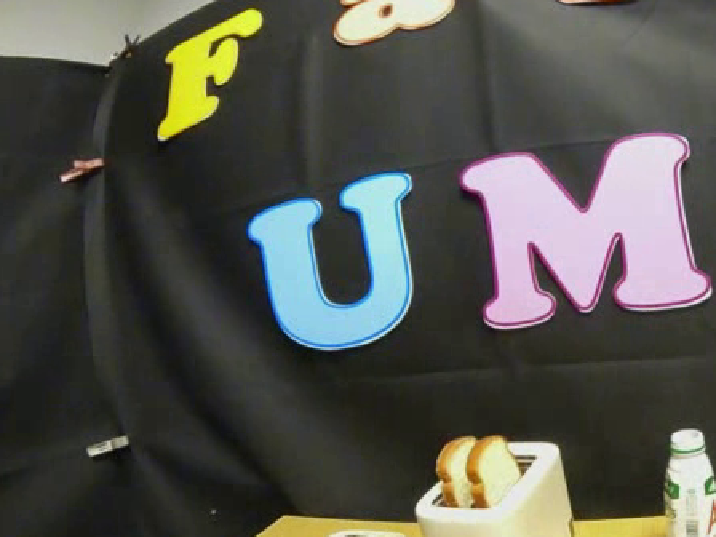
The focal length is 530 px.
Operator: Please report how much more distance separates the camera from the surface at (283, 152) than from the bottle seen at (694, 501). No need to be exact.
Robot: Roughly 57 cm.
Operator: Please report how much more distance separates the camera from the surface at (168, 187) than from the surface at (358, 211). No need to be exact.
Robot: Roughly 19 cm.
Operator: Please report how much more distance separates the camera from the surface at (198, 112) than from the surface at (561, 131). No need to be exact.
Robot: Roughly 30 cm.
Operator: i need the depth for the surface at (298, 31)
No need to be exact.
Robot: Roughly 100 cm from the viewpoint.
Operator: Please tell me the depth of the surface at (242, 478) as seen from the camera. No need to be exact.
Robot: The depth is 94 cm.
